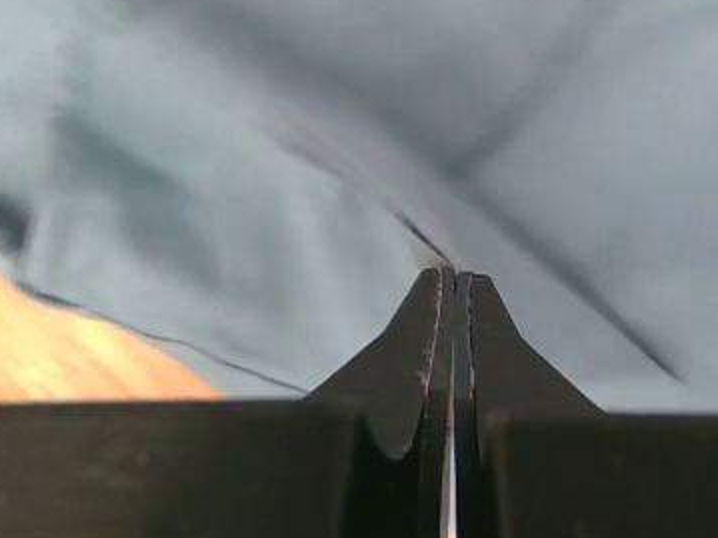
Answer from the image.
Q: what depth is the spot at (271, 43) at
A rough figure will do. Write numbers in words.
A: two hundred sixty-one millimetres
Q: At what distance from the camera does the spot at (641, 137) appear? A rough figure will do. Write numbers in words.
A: two hundred sixty-four millimetres
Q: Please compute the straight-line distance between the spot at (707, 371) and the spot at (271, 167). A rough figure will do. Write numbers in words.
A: one hundred seventy-eight millimetres
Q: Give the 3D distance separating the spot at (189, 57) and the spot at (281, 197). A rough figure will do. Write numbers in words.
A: fifty-five millimetres
